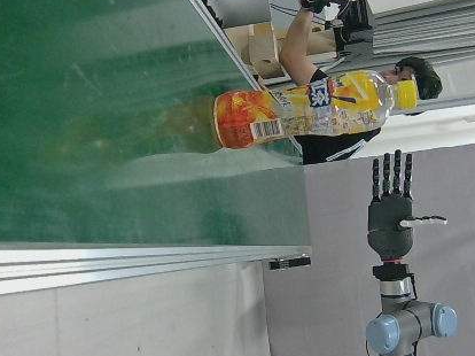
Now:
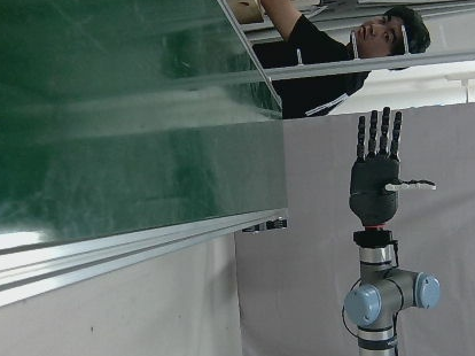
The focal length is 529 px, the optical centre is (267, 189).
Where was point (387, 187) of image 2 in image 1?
[401, 224]
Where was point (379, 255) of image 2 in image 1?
[397, 288]
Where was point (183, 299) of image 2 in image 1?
[215, 330]
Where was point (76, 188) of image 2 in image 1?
[146, 211]
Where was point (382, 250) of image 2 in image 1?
[400, 283]
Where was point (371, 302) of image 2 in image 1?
[390, 331]
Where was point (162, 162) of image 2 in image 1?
[200, 197]
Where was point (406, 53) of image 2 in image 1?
[418, 99]
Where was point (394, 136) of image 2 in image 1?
[406, 176]
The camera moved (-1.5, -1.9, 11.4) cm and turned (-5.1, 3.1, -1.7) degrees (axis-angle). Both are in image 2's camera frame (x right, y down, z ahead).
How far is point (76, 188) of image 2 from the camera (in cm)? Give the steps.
In image 1: (146, 211)
Lens distortion: small
Corrected for the turn = (146, 211) rotated by (5.1, -3.1, 1.7) degrees = (115, 160)
Parallax in x = 115 - 76 = 39 px
Pixels from centre = 115 - 267 = -152 px
Depth = (focal length × move right - pixels from centre × move ahead) / parallax = (529 × (-1.5) - (-152) × 11.4) / 39 = (-793.5 - (-1732.8)) / 39 = 939.3 / 39 = 24.1 cm
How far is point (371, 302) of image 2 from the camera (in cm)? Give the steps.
In image 1: (390, 331)
Lens distortion: small
Corrected for the turn = (390, 331) rotated by (5.1, -3.1, 1.7) degrees = (355, 283)
Parallax in y = 283 - 302 = -19 px
Pixels from centre = 283 - 189 = 94 px
Depth = (focal length × move down - pixels from centre × move ahead) / parallax = (529 × (-1.9) - 94 × 11.4) / (-19) = (-1005.1 - 1071.6) / (-19) = -2076.7 / (-19) = 109.3 cm
